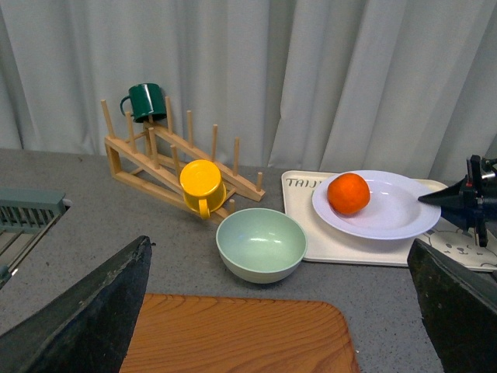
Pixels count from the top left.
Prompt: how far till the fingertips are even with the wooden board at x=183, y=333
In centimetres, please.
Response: Looks like 15.9 cm.

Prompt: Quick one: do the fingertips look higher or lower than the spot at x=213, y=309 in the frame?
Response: In the frame, the fingertips appear higher than the spot at x=213, y=309.

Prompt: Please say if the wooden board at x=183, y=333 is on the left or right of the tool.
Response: I'm going with left.

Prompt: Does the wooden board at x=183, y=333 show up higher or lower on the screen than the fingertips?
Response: The wooden board at x=183, y=333 is lower in the image.

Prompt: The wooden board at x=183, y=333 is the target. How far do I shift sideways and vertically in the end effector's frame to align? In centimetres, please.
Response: It's 8.8 cm left and 27.0 cm down.

